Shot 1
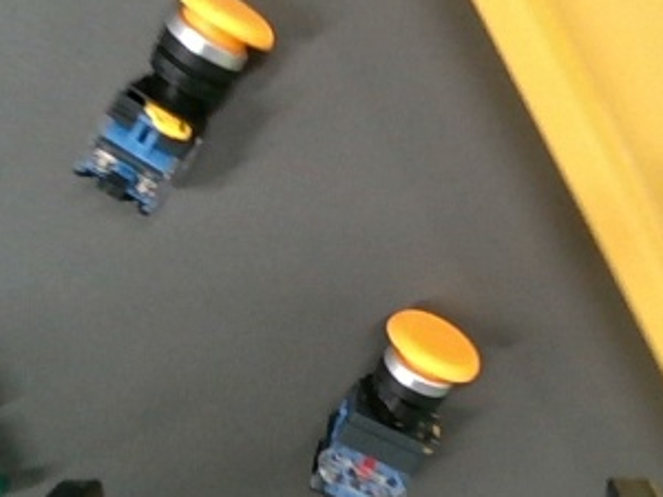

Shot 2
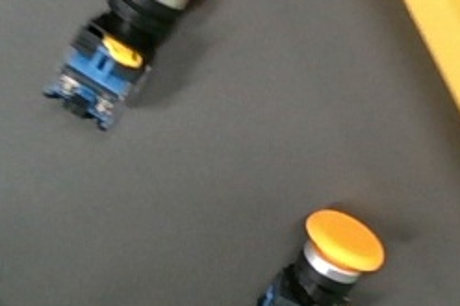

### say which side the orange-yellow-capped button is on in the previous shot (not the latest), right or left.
right

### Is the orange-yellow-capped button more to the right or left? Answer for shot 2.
right

